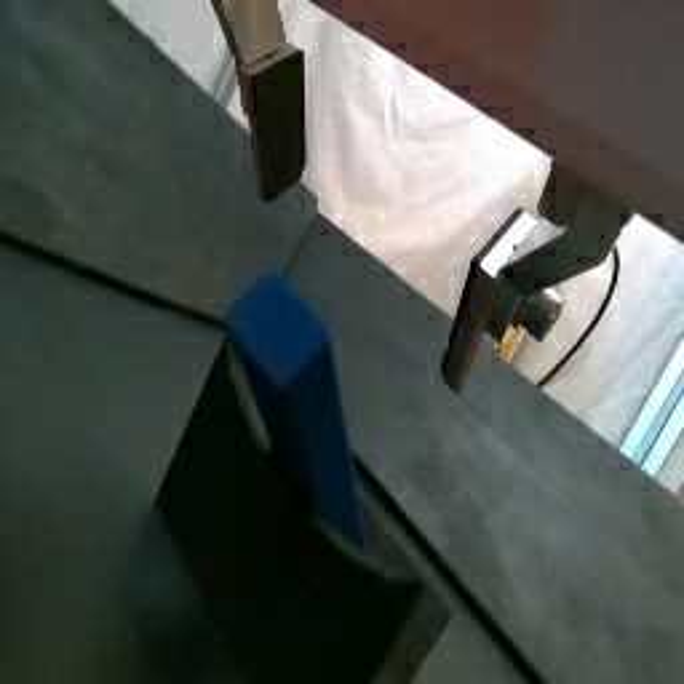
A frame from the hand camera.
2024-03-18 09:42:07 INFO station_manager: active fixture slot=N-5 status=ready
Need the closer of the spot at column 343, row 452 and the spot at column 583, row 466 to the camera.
The spot at column 343, row 452.
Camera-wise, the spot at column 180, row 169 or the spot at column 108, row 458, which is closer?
The spot at column 108, row 458.
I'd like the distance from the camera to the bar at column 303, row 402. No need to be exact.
Approx. 125 millimeters.
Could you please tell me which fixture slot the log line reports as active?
The log line reports the active fixture slot as N-5.
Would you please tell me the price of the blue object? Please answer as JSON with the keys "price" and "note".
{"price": null, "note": "The price cannot be told from the photo."}
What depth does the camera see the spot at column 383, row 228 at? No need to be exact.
Approx. 681 millimeters.
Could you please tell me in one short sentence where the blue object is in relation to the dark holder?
The blue object is standing partly inside the dark holder, with its top sticking out.
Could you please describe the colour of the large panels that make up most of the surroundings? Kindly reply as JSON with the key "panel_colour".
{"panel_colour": "dark grey"}
